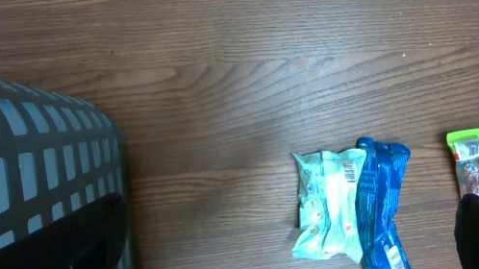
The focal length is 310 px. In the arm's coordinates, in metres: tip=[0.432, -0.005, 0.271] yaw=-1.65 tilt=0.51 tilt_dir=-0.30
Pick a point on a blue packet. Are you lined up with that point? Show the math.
Blue packet: at (393, 161)
Where the gripper would land: (258, 137)
Gap right in the picture ≈ 0.157 m
Gap up in the picture ≈ -0.027 m
Picture right, in the arm's axes = (cos(yaw), sin(yaw)) = (cos(-1.65), sin(-1.65)) = (-0.079, -0.997)
Picture up, in the arm's axes = (-sin(yaw), cos(yaw)) = (0.997, -0.079)
Move = gap right · picture right + gap up · picture up = 0.157 · (-0.079, -0.997) + (-0.027) · (0.997, -0.079) = (-0.039, -0.154) m
Goal = tip + move = (0.432, -0.005) + (-0.039, -0.154) = (0.393, -0.159) m
Length of the move = √((-0.039)² + (-0.154)²) = 0.159 m
Lined up (within 0.02 m)? 0.159 ≥ 0.02, so no
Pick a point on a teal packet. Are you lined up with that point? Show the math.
Teal packet: at (329, 170)
Where the gripper would land: (258, 137)
Gap right in the picture ≈ 0.079 m
Gap up in the picture ≈ -0.035 m
Picture right, in the arm's axes = (cos(yaw), sin(yaw)) = (cos(-1.65), sin(-1.65)) = (-0.079, -0.997)
Picture up, in the arm's axes = (-sin(yaw), cos(yaw)) = (0.997, -0.079)
Move = gap right · picture right + gap up · picture up = 0.079 · (-0.079, -0.997) + (-0.035) · (0.997, -0.079) = (-0.041, -0.076) m
Goal = tip + move = (0.432, -0.005) + (-0.041, -0.076) = (0.391, -0.081) m
Length of the move = √((-0.041)² + (-0.076)²) = 0.086 m
Lined up (within 0.02 m)? 0.086 ≥ 0.02, so no
